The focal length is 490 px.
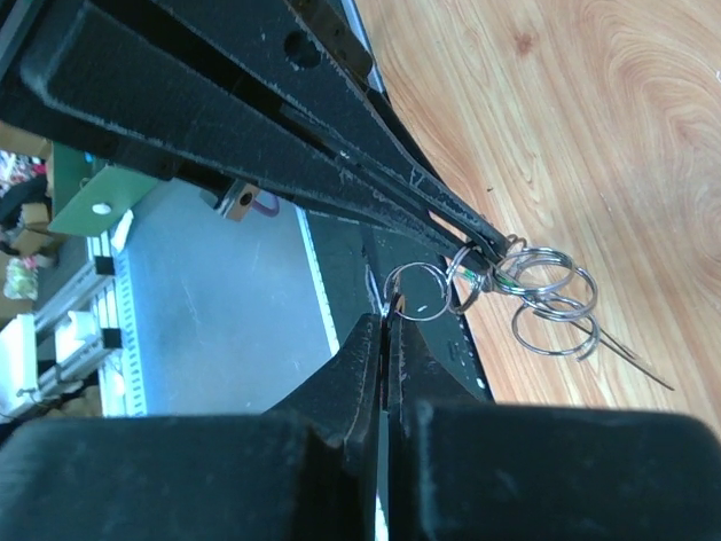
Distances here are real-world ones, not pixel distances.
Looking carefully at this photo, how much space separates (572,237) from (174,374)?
1.592ft

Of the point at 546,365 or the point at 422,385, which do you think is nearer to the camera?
the point at 422,385

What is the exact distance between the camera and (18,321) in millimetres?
866

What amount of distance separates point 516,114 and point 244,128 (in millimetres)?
271

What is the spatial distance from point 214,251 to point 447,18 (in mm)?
346

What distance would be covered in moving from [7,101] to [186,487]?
0.107m

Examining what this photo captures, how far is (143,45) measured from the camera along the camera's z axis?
10.2 centimetres

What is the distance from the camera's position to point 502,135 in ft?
1.133

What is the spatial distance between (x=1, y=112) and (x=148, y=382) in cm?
59.7

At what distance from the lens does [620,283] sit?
0.286m

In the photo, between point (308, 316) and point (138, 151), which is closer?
point (138, 151)

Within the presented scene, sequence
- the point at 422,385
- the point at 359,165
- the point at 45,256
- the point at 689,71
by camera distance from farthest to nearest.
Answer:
the point at 45,256 > the point at 689,71 > the point at 359,165 > the point at 422,385

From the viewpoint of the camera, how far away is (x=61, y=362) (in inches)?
30.51

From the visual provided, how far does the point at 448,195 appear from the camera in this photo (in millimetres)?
135

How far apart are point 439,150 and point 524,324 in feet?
0.489

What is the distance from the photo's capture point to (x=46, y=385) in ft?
2.640

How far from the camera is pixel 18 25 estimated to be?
0.327 feet

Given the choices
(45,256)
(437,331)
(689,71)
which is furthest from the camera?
(45,256)

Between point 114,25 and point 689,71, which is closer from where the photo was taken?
point 114,25

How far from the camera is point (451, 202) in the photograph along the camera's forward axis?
0.442 ft

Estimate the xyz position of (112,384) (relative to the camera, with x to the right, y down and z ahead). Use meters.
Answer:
(-0.345, 0.160, 0.704)

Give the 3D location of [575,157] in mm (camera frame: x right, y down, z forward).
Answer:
(139, -73, 309)

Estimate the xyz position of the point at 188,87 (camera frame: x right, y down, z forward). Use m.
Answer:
(-0.038, -0.041, 0.110)
